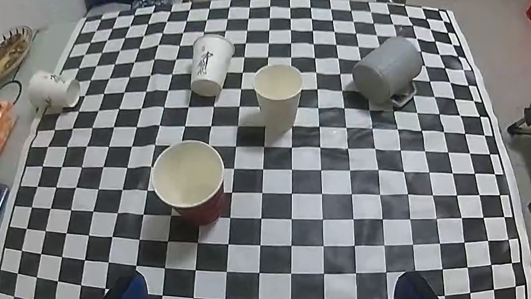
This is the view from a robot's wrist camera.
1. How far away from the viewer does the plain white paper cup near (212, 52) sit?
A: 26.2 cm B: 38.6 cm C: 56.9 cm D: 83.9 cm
C
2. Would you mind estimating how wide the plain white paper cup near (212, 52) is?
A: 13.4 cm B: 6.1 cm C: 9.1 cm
B
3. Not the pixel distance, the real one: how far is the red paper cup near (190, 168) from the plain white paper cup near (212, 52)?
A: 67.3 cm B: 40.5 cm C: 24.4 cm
C
